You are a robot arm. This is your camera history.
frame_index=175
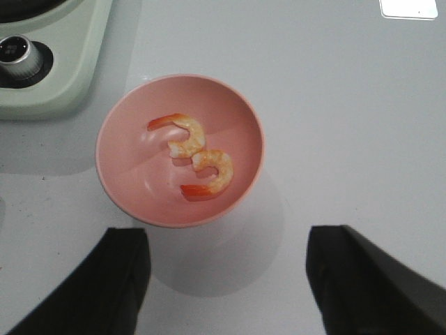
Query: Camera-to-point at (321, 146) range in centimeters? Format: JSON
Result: {"value_cm": 33.7}
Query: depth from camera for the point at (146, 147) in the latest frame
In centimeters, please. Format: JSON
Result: {"value_cm": 32.1}
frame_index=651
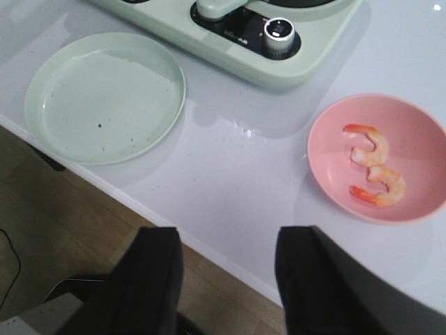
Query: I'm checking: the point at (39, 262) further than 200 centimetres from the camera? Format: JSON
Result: {"value": false}
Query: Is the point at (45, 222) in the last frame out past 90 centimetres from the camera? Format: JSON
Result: {"value": true}
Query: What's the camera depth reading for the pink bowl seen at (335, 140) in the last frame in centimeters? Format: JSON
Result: {"value_cm": 36.5}
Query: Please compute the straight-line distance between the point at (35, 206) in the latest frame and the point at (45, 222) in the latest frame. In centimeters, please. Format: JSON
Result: {"value_cm": 7.0}
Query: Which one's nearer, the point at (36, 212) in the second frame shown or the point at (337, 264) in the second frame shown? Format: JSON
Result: {"value": "point at (337, 264) in the second frame shown"}
